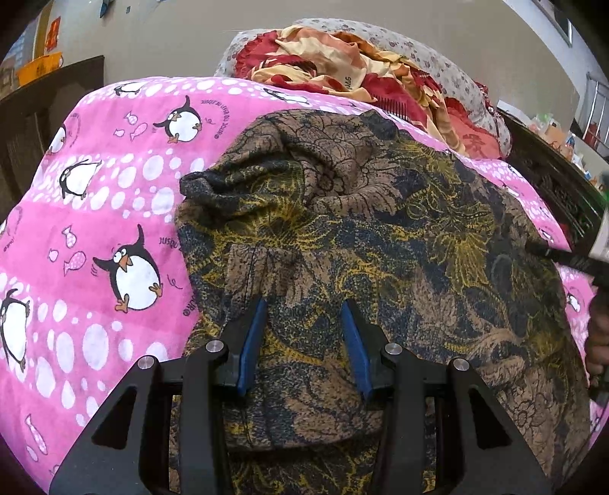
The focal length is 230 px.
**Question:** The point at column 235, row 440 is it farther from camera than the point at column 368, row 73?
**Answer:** no

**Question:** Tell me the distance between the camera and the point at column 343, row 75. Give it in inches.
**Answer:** It's roughly 19.2 in from the lens.

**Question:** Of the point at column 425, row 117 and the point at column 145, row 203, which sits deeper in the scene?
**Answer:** Probably the point at column 425, row 117.

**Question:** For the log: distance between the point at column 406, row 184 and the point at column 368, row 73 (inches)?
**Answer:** Roughly 22.3 in in a straight line.

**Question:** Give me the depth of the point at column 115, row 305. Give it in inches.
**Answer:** 3.8 in from the camera.

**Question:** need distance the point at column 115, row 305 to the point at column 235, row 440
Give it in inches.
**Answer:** About 3.6 in, straight-line.

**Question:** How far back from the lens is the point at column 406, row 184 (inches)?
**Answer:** It's about 7.1 in away.

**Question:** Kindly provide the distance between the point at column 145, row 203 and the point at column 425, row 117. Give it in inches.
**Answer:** Around 29.9 in.

